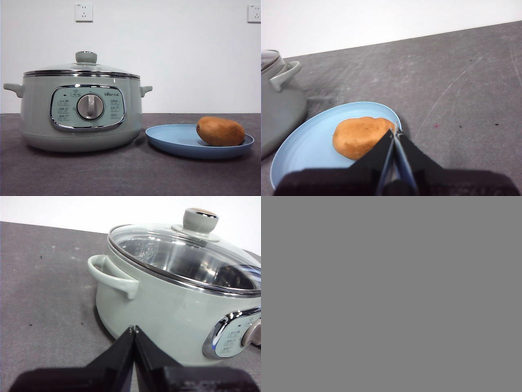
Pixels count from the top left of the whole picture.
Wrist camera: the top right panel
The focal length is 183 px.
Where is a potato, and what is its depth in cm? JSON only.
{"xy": [361, 137], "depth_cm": 24.2}
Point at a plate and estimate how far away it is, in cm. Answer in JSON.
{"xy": [305, 143], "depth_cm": 32.2}
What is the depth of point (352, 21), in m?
0.74
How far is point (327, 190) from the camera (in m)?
0.05
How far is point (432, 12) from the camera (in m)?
0.67
